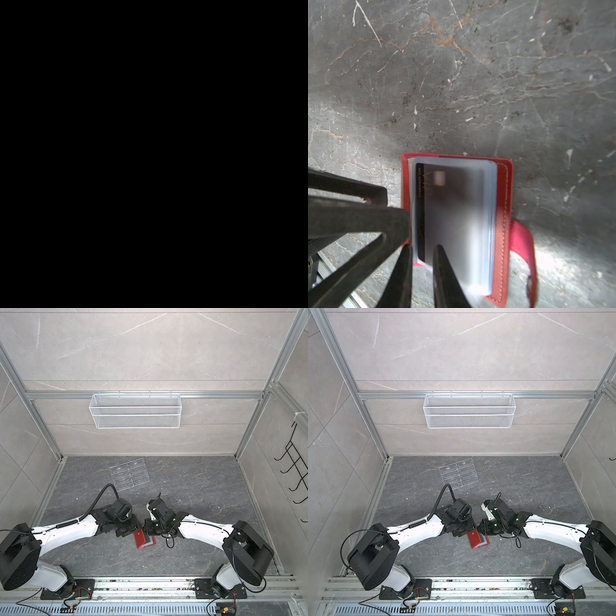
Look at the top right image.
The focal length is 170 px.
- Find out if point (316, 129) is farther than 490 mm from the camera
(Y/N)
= N
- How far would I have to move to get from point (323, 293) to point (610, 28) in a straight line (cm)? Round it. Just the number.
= 19
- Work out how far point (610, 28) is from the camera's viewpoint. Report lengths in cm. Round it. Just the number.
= 11
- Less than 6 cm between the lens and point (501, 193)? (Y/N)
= N
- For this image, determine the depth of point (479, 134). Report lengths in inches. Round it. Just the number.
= 6
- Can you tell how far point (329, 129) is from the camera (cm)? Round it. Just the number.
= 21
